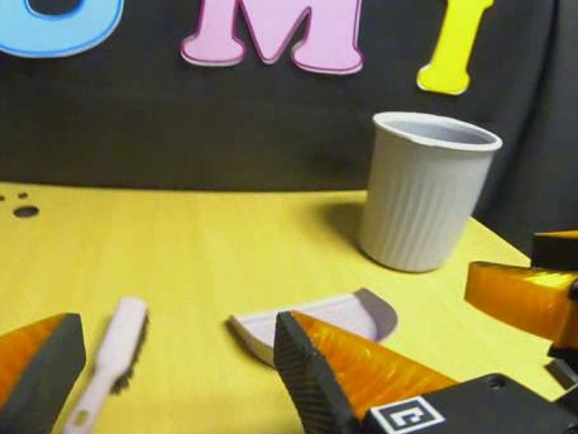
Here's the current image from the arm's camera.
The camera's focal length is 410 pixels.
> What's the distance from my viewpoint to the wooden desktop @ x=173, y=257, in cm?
61.8 cm.
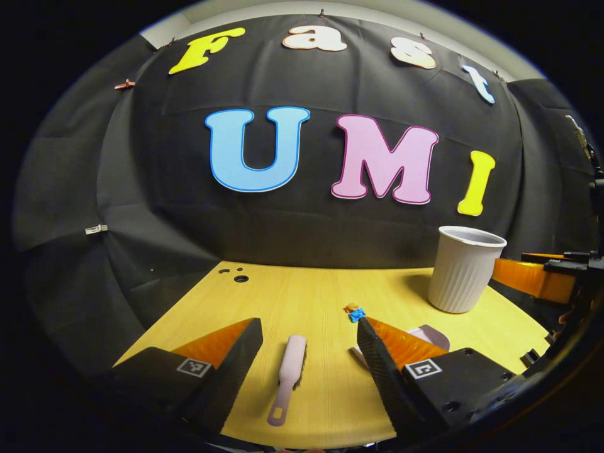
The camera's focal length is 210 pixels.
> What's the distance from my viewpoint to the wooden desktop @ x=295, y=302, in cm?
54.0 cm.
